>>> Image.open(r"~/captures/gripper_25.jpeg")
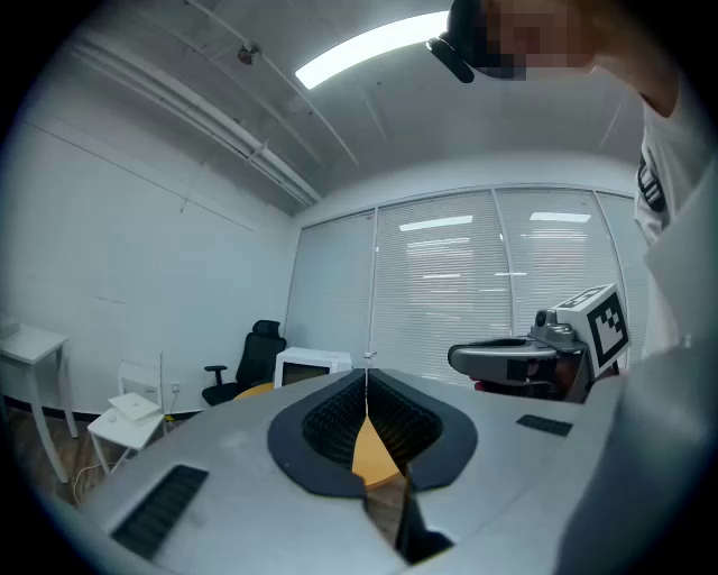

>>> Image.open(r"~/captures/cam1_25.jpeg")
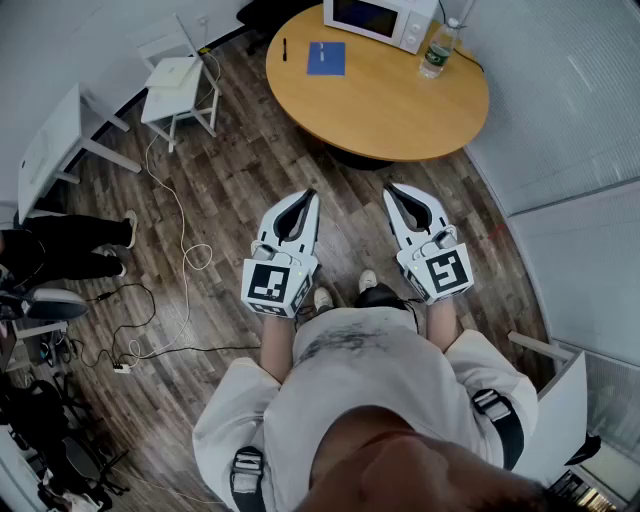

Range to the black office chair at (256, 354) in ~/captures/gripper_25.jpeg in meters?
1.53 meters

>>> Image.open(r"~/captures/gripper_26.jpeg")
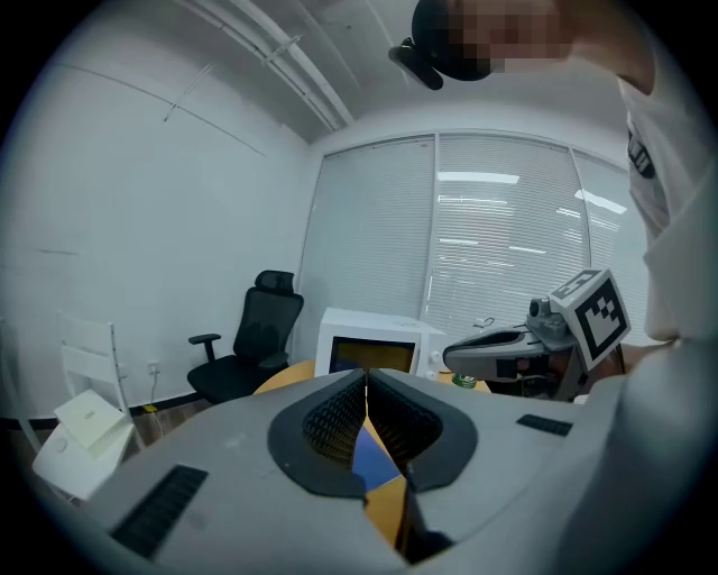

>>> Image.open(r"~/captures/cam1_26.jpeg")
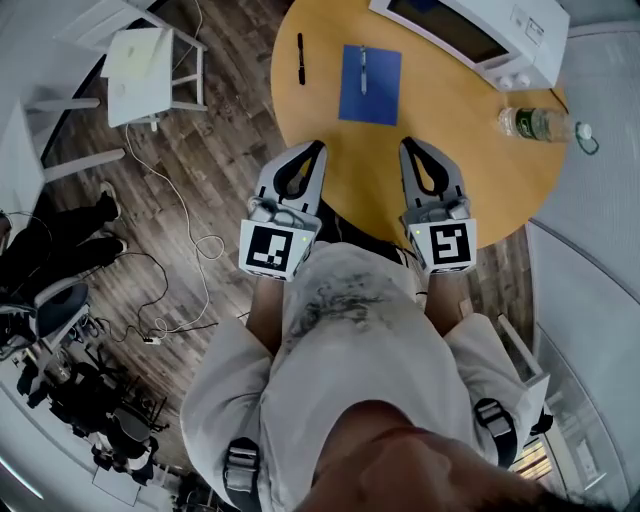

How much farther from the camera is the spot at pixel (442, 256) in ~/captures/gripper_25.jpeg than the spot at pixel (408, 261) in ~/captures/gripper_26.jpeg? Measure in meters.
0.17 meters

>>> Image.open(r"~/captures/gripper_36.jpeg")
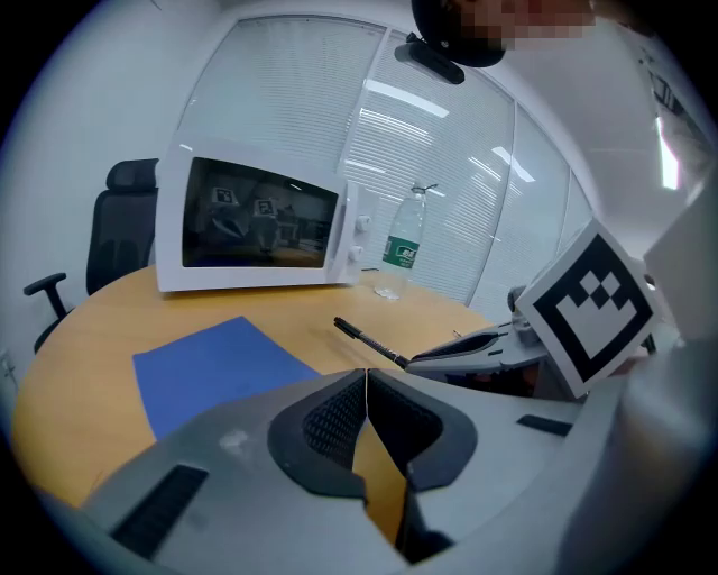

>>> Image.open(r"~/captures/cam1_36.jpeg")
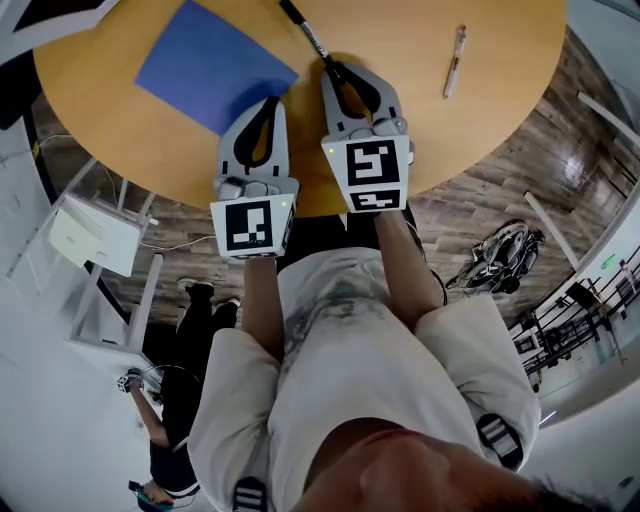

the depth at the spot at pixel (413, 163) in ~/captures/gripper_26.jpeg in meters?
1.10 meters

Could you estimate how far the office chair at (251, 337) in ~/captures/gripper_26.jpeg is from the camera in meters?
1.11 meters

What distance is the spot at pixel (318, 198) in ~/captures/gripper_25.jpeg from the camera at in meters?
2.06 meters

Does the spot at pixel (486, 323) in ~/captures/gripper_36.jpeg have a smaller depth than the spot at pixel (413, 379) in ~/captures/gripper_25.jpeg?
no

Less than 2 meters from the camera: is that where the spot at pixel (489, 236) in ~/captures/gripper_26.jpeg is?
yes

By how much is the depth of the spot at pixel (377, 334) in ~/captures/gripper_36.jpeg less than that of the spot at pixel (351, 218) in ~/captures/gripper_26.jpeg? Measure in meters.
1.03 meters

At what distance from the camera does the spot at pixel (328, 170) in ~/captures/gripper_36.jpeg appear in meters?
0.75 meters

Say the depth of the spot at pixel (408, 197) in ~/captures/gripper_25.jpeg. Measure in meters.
1.48 meters

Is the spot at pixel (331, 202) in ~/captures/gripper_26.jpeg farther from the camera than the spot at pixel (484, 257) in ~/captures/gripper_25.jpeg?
yes

